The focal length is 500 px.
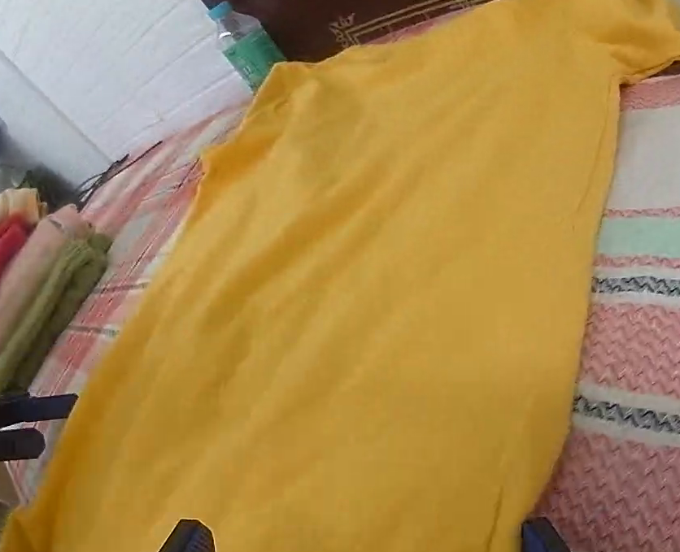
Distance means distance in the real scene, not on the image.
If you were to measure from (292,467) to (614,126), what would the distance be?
212 millimetres

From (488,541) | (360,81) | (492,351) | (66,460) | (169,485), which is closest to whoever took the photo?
(488,541)

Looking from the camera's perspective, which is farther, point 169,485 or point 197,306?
point 197,306

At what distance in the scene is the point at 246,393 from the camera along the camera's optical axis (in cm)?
22.6

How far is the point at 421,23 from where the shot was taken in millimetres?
507

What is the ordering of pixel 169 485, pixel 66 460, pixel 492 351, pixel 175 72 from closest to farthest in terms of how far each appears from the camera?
pixel 492 351 → pixel 169 485 → pixel 66 460 → pixel 175 72

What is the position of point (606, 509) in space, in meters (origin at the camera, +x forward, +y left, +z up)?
(0.111, -0.073, -0.060)

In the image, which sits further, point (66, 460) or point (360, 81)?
point (360, 81)

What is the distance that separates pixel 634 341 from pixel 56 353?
0.545 meters

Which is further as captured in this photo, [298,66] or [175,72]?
[175,72]

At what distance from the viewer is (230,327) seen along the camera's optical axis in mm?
271

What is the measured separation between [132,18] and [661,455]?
0.927m

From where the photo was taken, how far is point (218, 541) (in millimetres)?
168

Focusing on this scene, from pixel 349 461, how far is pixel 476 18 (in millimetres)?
336

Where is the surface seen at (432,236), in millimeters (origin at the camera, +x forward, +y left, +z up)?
(227, -41, 19)

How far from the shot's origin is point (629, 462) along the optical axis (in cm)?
11.7

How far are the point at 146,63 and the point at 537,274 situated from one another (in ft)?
2.883

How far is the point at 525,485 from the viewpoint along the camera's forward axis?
123 mm

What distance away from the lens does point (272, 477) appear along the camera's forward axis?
177mm

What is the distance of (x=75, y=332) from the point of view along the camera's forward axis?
1.612ft

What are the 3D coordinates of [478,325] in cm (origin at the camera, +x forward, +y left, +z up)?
(17.7, -5.0, -1.7)

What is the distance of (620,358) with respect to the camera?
0.463 ft

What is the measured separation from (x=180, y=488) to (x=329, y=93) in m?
0.329
